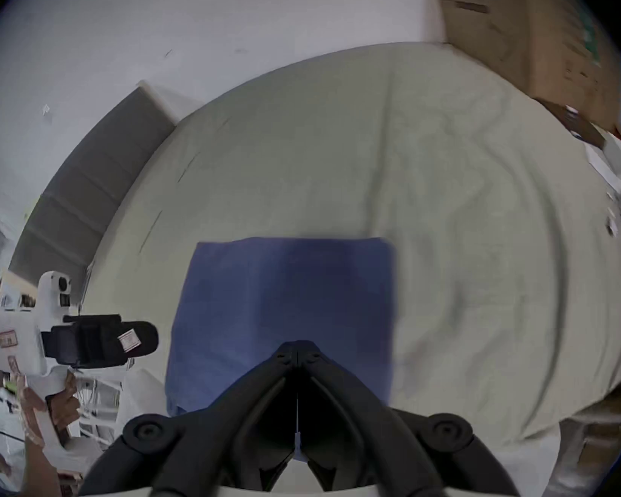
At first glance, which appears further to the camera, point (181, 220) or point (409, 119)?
point (181, 220)

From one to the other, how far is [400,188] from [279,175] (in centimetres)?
18.1

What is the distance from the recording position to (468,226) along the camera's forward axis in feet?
0.617

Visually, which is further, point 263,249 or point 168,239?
point 168,239

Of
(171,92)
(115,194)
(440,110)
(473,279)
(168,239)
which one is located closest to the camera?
(473,279)

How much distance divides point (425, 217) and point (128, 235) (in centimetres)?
68.9

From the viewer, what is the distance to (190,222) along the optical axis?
351 mm

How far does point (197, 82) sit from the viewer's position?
0.812 meters

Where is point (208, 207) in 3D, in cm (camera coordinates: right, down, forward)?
(-18.1, -7.4, 35.0)

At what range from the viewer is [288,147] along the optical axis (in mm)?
354

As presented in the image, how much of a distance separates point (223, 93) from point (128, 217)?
2.619 feet

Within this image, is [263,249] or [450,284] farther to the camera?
[263,249]

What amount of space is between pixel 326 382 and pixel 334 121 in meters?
0.401

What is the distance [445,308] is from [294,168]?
0.273m

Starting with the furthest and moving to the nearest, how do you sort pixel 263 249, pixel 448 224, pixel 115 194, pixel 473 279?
1. pixel 115 194
2. pixel 263 249
3. pixel 448 224
4. pixel 473 279

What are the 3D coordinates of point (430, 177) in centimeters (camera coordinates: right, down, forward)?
(14.8, -8.7, 23.1)

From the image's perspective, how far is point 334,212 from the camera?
0.825 feet

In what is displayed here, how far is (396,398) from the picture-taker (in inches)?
5.53

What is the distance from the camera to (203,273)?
0.903 feet

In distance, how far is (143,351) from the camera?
0.484 feet

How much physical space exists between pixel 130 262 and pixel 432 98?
73.9cm

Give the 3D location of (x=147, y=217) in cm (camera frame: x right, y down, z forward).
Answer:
(-43.0, -8.7, 45.5)

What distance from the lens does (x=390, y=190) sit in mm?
240
